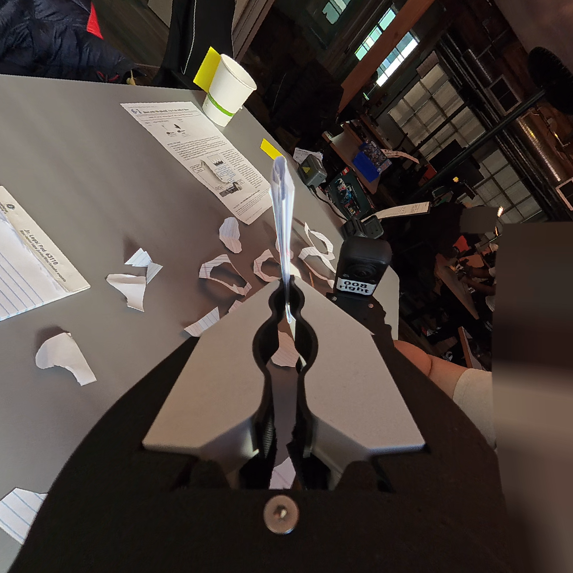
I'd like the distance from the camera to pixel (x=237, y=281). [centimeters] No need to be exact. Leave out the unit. 46
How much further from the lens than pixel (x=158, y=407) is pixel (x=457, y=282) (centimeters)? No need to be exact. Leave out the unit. 348
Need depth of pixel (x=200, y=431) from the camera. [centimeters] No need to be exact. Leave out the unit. 7
